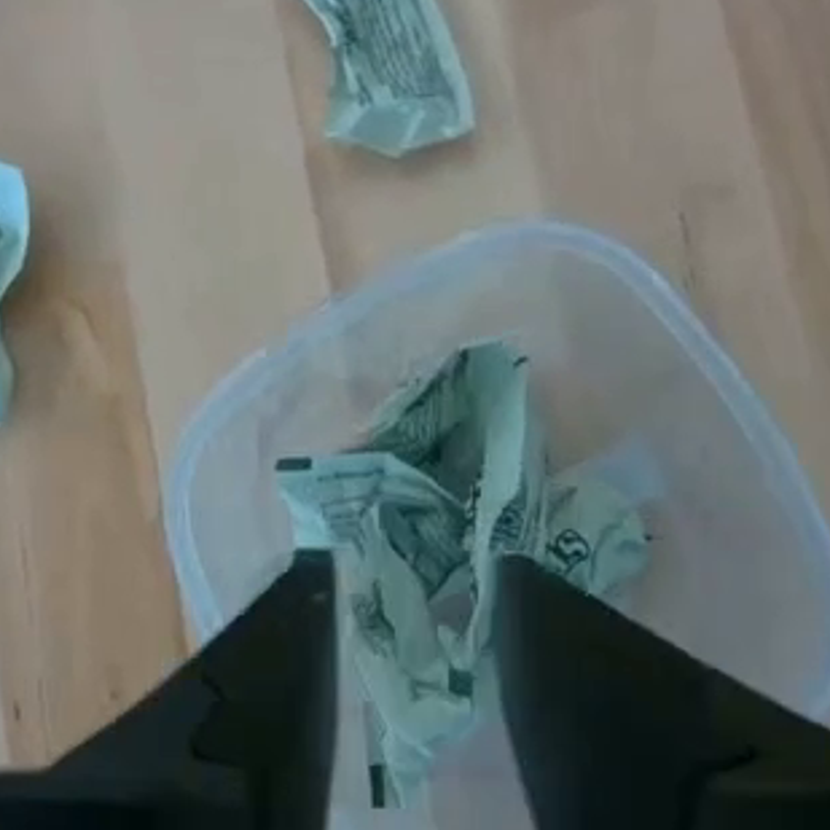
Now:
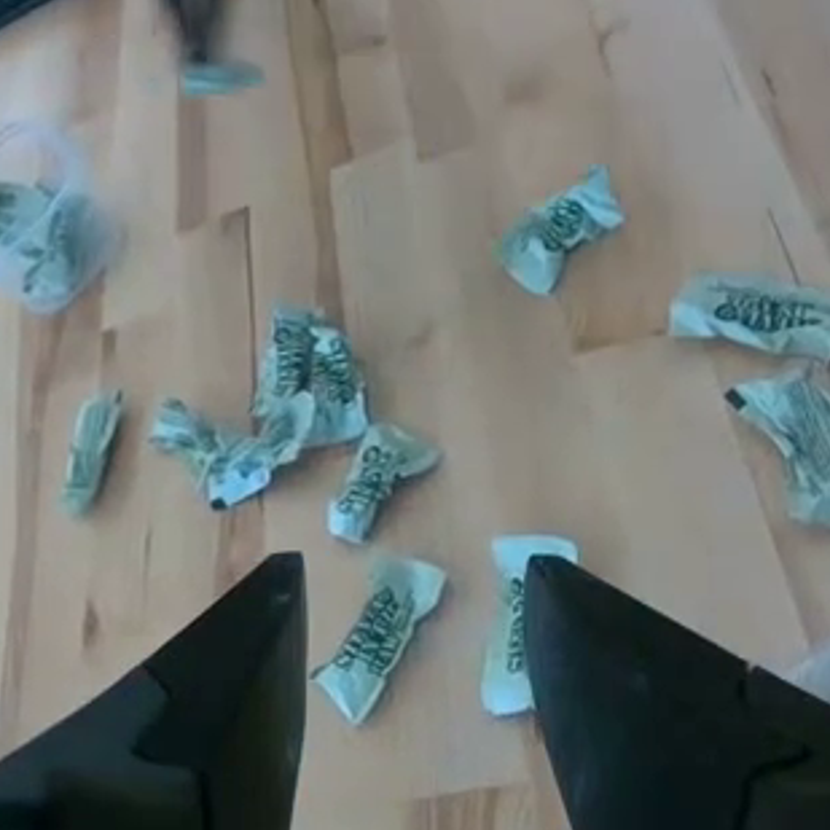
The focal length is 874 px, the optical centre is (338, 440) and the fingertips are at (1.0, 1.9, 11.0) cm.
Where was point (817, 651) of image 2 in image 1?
[319, 321]
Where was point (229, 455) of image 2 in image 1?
out of view
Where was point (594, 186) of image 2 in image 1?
out of view
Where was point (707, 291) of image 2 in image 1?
out of view
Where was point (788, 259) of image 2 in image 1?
out of view
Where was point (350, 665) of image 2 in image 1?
out of view
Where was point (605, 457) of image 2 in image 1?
[95, 40]
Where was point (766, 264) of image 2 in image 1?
out of view
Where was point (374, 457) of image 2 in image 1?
out of view
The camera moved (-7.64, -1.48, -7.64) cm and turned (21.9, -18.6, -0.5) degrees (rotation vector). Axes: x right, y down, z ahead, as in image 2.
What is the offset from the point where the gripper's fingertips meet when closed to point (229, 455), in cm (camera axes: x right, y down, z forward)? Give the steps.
Same point in image 1: out of view, so can't triangulate
Estimated depth ≈ 35.2 cm
Right of the camera = (x − centre x) × depth / focal length = (229 − 338) × 35.2 / 874 = -4.4 cm
Down from the camera = (y − centre y) × depth / focal length = (455 − 440) × 35.2 / 874 = 0.6 cm
Offset = (right, down, depth) − fingertips = (-4.4, 0.6, 35.2) − (1.0, 1.9, 11.0) = (-5.4, -1.3, 24.2) cm
Between the fingers? no
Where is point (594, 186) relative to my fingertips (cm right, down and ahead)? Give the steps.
Same point in image 1: out of view, so can't triangulate
Estimated depth ≈ 32.3 cm
Right of the camera = (x − centre x) × depth / focal length = (594 − 338) × 32.3 / 874 = 9.5 cm
Down from the camera = (y − centre y) × depth / focal length = (186 − 440) × 32.3 / 874 = -9.4 cm
Offset = (right, down, depth) − fingertips = (9.5, -9.4, 32.3) − (1.0, 1.9, 11.0) = (8.5, -11.3, 21.3) cm
Between the fingers? no
